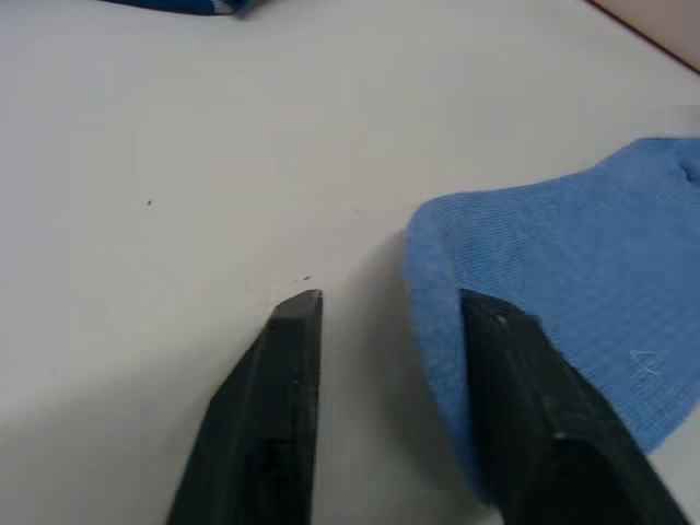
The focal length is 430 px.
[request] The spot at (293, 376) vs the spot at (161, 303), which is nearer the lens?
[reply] The spot at (293, 376)
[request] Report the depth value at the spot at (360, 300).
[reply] Approximately 0.108 metres
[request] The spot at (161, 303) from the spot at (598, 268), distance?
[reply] Approximately 0.114 metres
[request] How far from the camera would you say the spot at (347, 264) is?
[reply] Approximately 0.114 metres
